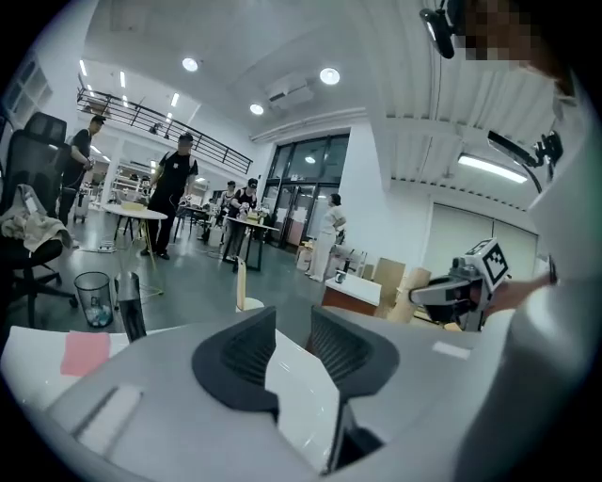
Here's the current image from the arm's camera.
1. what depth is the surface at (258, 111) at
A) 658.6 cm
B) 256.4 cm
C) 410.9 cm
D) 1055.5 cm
C)
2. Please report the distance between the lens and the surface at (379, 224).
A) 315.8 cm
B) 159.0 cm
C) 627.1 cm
A)
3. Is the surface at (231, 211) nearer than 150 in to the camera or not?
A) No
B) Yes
B)
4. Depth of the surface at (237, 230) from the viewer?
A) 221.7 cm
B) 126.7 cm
A)
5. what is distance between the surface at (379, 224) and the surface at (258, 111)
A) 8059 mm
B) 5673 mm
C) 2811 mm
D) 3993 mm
B)
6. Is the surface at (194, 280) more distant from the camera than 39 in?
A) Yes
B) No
A)
